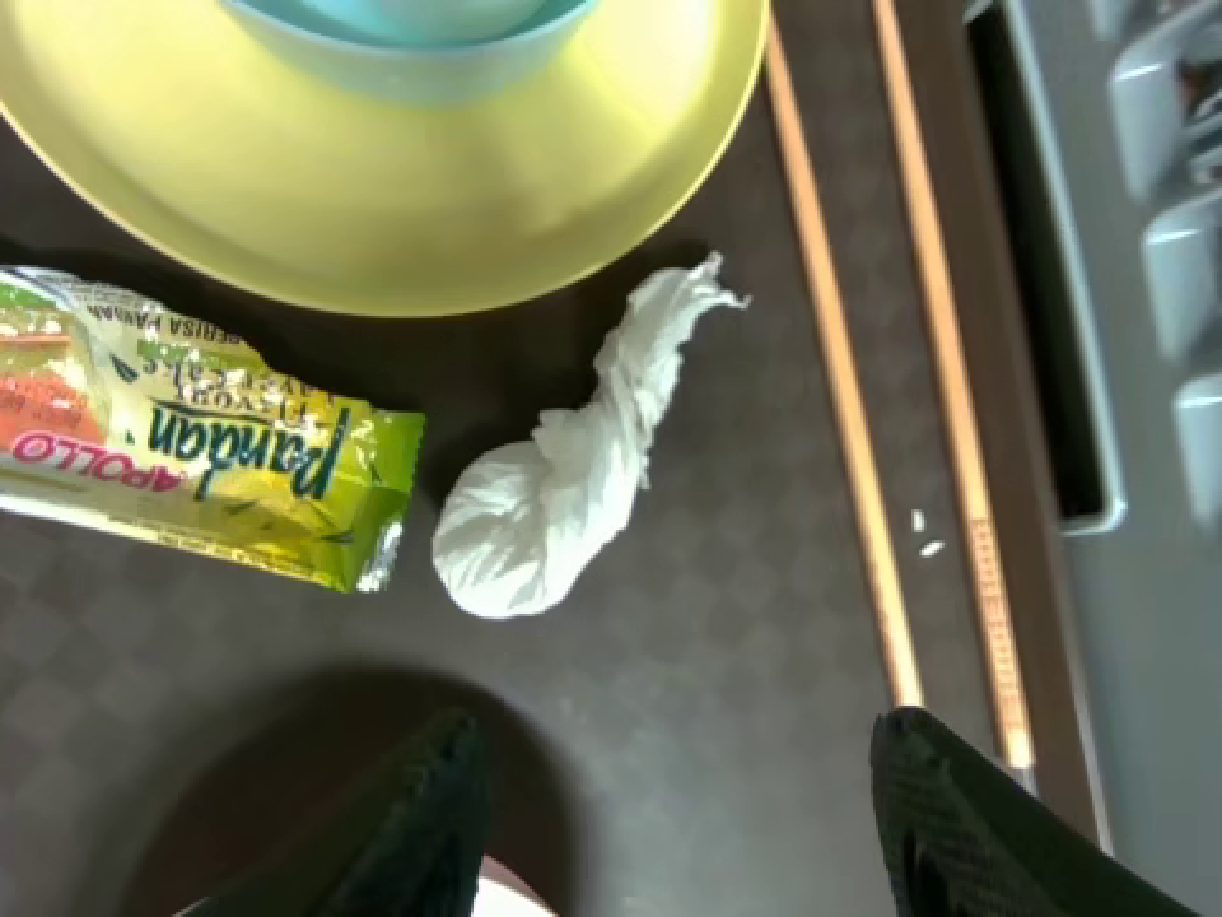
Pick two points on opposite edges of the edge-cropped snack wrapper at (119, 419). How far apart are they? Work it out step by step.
Actual span ≈ 4.9 cm
Endpoints: (96, 527), (145, 298)
Span in pixels = √((145 - 96)² + (527 - 298)²) = 234 px
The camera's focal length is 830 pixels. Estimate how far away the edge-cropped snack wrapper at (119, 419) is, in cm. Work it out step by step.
Distance from the camera = focal length × actual span / span in pixels = 830 × 4.9 / 234 = 17.4 cm
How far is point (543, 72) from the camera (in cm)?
21.3
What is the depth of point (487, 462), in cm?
19.3
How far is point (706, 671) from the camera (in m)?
0.219
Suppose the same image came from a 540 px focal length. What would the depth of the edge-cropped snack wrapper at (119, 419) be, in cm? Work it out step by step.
Distance from the camera = focal length × actual span / span in pixels = 540 × 4.9 / 234 = 11.3 cm
